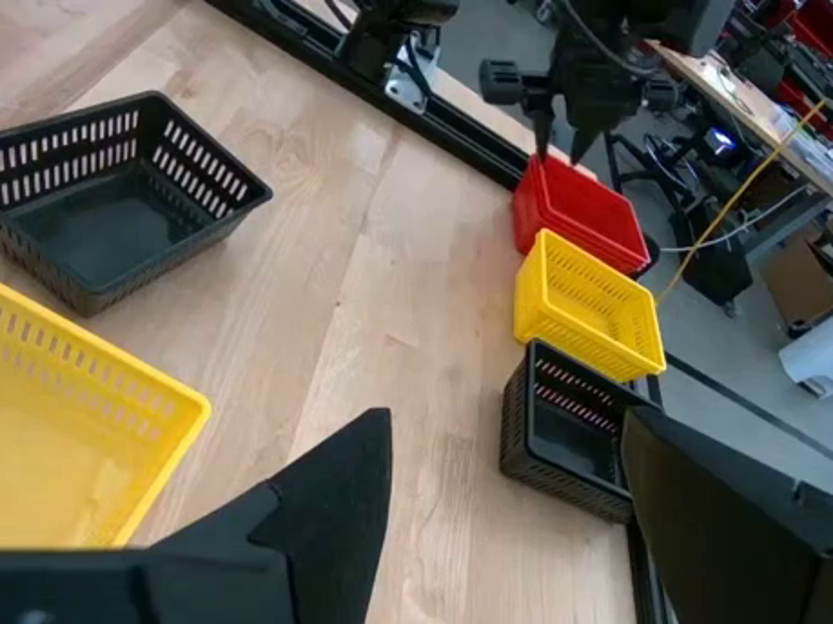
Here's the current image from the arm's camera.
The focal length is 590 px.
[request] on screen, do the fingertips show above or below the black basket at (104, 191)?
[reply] below
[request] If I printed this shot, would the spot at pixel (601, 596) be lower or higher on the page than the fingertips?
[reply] lower
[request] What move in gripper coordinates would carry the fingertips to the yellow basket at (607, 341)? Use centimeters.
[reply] right 13.0 cm; down 14.4 cm; forward 40.3 cm
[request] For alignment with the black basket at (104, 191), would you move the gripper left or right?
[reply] left
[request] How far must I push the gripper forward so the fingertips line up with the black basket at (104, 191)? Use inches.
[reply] 12.2 in
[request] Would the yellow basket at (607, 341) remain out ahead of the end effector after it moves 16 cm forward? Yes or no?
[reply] yes
